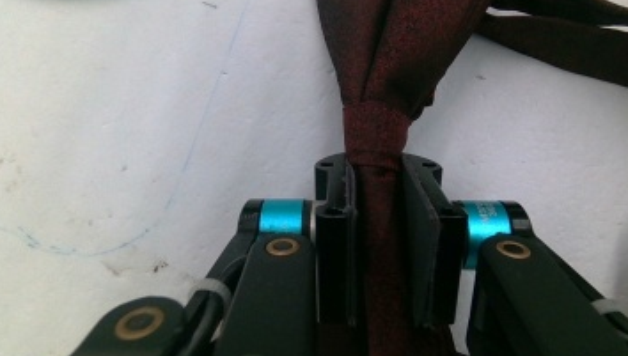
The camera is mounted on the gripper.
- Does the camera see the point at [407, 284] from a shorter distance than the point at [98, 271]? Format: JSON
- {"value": true}
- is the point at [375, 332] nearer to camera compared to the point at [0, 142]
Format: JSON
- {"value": true}
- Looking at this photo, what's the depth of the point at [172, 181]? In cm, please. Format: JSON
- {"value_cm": 11.9}
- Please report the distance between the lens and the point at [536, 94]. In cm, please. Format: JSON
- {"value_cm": 10.6}
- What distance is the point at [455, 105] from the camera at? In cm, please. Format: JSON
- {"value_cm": 10.9}
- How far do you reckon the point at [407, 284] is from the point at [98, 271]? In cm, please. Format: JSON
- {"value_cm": 9.0}
